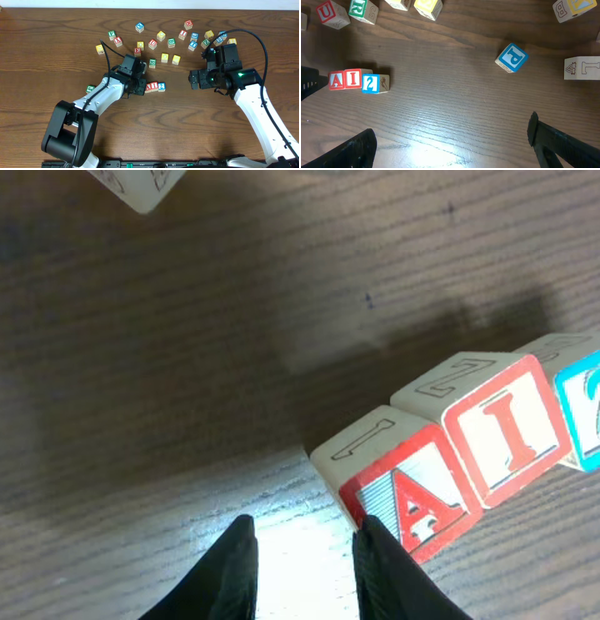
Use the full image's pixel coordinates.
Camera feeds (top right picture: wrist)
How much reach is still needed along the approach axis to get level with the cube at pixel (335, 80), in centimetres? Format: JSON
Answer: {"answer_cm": 14.9}
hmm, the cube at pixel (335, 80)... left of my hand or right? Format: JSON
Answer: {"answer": "left"}
